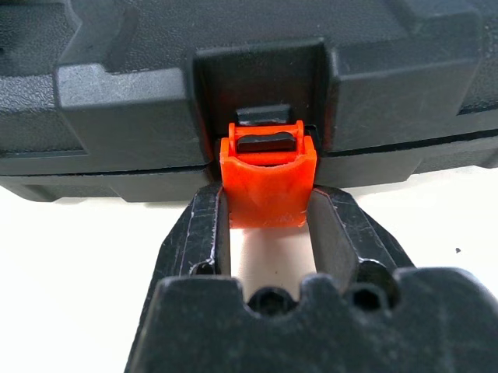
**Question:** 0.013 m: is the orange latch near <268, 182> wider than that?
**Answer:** yes

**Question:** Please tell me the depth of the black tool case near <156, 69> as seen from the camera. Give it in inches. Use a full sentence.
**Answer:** The distance between the lens and the black tool case near <156, 69> is 3.3 in.

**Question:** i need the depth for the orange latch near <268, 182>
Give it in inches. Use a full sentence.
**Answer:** From the lens, the orange latch near <268, 182> is about 3.8 in away.

